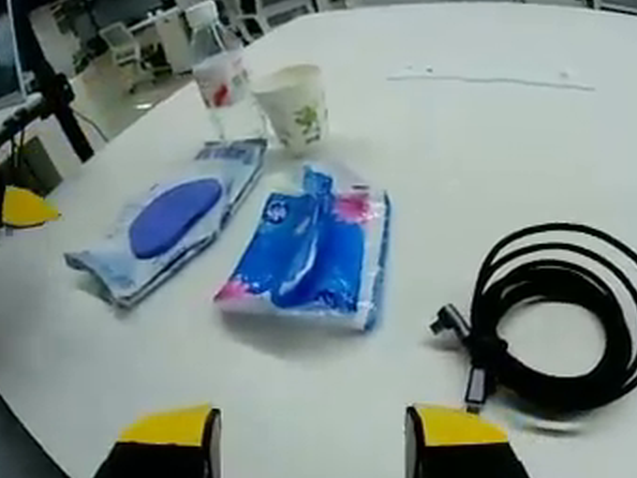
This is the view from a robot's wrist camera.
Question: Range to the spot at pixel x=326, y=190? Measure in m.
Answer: I'd say 0.303 metres.

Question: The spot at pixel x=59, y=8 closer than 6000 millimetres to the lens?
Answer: yes

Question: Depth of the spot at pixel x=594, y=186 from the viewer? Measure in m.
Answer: Roughly 0.269 metres.

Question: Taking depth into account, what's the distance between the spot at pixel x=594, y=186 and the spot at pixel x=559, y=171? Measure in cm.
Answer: That's roughly 3.6 centimetres.

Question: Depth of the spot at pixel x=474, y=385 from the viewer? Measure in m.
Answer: Maybe 0.181 metres.

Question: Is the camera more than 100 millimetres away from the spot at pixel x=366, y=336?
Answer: yes

